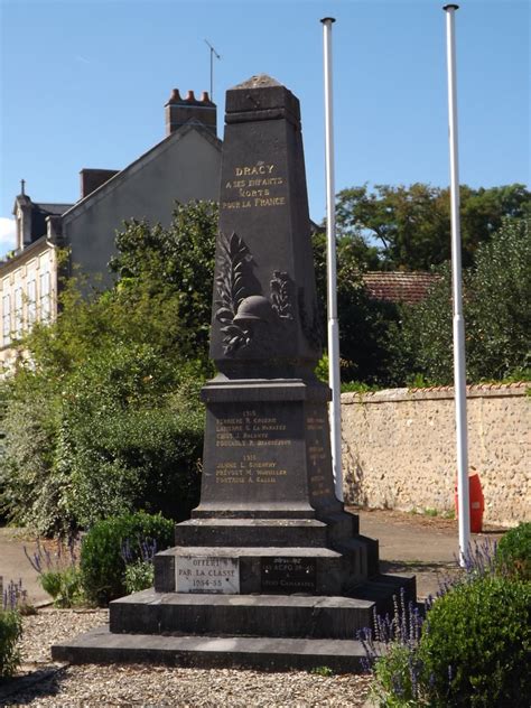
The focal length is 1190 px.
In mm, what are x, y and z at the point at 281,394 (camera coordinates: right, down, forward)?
(130, 327, 9477)

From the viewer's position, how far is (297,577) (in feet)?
29.3

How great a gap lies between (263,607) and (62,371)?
1276 centimetres

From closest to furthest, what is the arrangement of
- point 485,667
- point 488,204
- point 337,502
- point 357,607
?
point 485,667, point 357,607, point 337,502, point 488,204

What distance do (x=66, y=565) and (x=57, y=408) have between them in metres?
4.65

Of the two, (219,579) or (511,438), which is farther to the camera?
(511,438)

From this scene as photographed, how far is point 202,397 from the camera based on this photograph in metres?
9.73

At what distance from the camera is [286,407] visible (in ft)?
31.2

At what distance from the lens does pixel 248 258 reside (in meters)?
9.79

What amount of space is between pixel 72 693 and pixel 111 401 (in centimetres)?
1000

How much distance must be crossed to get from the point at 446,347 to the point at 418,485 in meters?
5.30

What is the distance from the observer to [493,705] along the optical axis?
6758mm

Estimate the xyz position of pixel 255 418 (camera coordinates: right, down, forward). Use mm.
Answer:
(-77, 520, 9578)

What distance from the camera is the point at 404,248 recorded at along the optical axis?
4591 cm

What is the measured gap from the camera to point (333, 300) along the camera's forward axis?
16.1 m

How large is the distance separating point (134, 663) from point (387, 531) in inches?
417

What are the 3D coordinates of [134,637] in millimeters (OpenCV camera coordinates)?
(-975, 2122, 8859)

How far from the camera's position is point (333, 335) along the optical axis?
51.3 ft

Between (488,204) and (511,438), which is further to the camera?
(488,204)

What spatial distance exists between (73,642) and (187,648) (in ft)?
3.10

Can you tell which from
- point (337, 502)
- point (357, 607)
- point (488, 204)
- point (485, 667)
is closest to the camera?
point (485, 667)

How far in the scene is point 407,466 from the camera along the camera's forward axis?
71.4ft

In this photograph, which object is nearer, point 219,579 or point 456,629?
point 456,629
